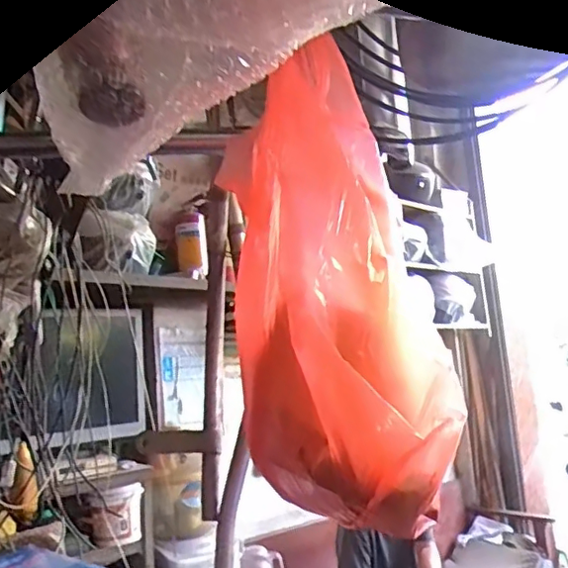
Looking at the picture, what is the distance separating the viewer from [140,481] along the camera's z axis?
177.7 cm

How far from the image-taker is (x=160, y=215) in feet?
7.876

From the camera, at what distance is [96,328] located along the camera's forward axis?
43.64 inches

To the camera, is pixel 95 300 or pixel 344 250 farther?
pixel 95 300

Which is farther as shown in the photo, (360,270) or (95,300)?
(95,300)

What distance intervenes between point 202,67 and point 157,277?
196.5cm

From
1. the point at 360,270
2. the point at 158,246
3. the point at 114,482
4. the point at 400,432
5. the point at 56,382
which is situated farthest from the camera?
the point at 158,246

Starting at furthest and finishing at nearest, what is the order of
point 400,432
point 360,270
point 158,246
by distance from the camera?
point 158,246 → point 360,270 → point 400,432

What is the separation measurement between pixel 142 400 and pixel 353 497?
1.821m

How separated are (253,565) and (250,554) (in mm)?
44

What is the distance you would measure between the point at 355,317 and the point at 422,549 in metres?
2.232

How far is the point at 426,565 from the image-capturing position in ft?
7.154

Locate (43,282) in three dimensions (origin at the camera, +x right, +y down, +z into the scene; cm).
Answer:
(-38.8, -0.2, 95.6)

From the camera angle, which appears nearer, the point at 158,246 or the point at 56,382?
the point at 56,382

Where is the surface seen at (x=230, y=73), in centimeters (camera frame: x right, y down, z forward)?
(-2.9, -11.4, 32.0)

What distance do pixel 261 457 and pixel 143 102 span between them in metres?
0.226

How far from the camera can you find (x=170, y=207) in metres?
2.475

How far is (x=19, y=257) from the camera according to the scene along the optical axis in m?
0.845

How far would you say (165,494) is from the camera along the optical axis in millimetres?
1930

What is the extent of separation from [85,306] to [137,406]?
986mm

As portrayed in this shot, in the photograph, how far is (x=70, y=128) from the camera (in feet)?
1.116

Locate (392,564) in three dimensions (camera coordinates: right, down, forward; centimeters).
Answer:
(42.4, 109.7, 231.7)

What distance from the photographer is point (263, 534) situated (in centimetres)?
259.5
